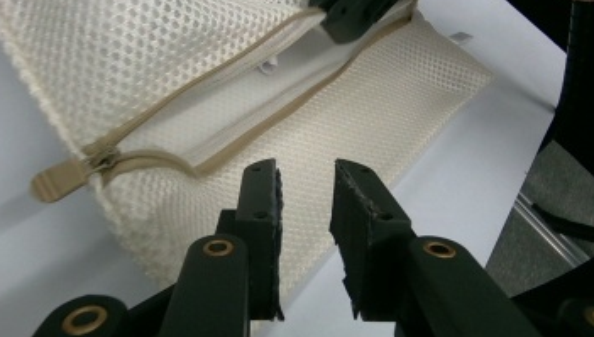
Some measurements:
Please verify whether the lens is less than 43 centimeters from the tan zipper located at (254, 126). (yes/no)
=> yes
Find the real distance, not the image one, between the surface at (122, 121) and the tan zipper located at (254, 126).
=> 8.5 centimeters
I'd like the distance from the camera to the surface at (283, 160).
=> 20.0 centimeters
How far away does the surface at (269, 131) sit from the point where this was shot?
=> 20.5 centimeters
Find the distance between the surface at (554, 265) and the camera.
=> 123.0 centimeters
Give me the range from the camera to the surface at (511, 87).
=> 32.2 centimeters
